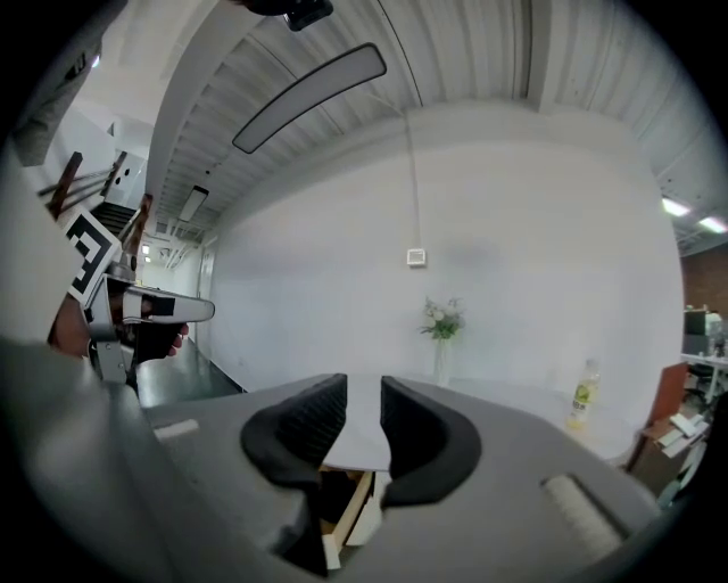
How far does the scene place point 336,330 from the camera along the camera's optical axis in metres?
1.00

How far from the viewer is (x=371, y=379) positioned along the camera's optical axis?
0.87 metres

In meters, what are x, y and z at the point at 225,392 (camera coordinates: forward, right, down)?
(1.466, -1.592, 1.144)

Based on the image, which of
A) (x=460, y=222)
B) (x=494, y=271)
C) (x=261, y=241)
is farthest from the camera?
(x=261, y=241)

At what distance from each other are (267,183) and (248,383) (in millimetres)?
2201

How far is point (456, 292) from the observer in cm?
73.4

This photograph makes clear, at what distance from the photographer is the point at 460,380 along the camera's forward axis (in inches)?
26.58

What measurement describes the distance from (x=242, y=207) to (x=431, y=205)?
7.709 feet

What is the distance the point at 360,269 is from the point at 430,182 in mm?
638

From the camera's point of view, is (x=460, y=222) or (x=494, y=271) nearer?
(x=494, y=271)

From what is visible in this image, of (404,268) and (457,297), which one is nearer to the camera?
(457,297)

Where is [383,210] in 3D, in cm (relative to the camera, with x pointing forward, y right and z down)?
(94.6, 10.5, -47.7)

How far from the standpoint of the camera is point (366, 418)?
851mm

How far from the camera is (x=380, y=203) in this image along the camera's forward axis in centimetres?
96.1

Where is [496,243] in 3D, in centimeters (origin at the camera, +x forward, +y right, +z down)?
(66.8, 60.4, -22.4)

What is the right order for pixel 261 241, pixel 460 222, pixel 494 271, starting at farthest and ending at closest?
pixel 261 241 > pixel 460 222 > pixel 494 271

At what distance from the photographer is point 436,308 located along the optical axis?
24.64 inches

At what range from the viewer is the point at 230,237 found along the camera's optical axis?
193.7cm

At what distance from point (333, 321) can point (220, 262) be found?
223.5 cm

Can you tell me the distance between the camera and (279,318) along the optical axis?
1253 millimetres

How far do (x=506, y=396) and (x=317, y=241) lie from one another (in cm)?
138.7

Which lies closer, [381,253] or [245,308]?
[381,253]

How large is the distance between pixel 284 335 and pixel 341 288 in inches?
24.11
